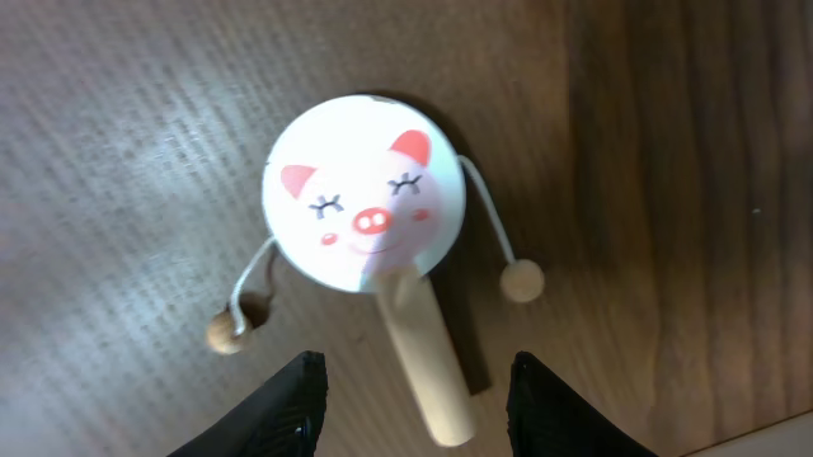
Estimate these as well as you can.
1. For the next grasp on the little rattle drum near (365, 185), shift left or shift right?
Left.
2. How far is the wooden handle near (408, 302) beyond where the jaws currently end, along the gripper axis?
Still 1.0 in.
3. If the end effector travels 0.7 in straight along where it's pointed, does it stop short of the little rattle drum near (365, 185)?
Yes.
